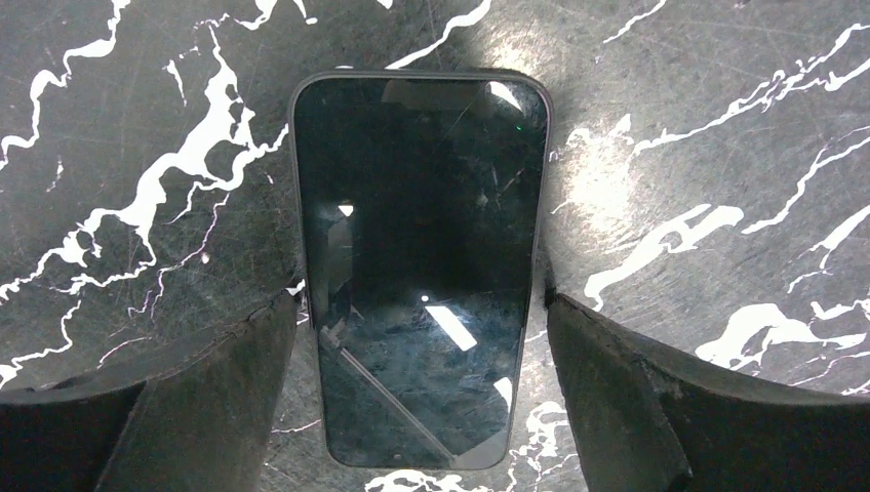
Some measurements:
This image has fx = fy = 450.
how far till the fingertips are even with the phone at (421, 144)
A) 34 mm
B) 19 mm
B) 19 mm
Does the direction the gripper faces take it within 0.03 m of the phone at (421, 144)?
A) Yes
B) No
B) No
